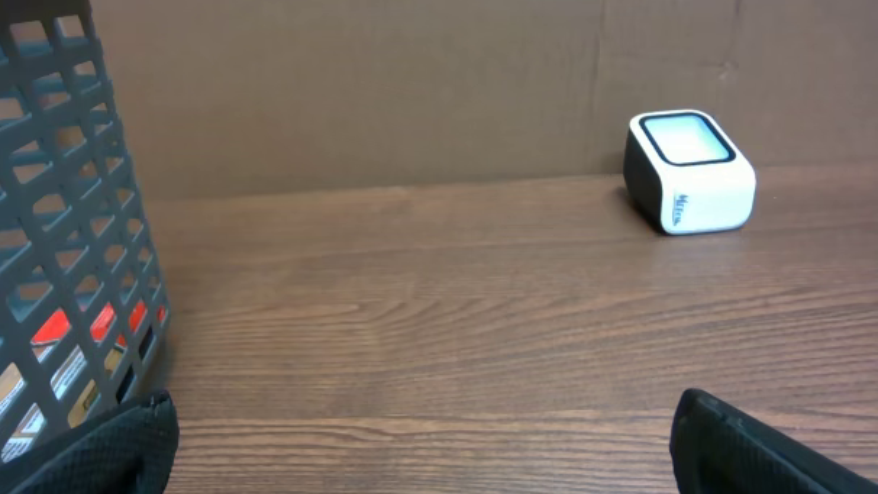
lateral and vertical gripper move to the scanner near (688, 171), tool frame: Right: 10.2 in / down: 2.2 in.
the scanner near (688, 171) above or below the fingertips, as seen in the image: Above.
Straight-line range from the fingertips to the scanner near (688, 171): 17.6 in.
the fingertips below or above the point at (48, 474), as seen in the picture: Above.
